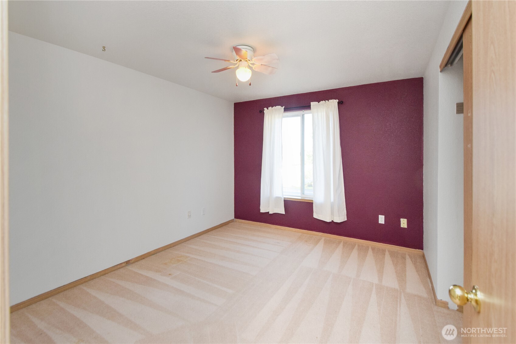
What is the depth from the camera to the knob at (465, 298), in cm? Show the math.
Edges: (449, 296), (481, 296)
Physical span across the view ≈ 9.0 cm
Span in pixels = 481 - 449 = 32 px
Focal length ≈ 210 px
Depth = focal length × physical span / span in pixels = 210 × 9.0 / 32 = 59.1 cm
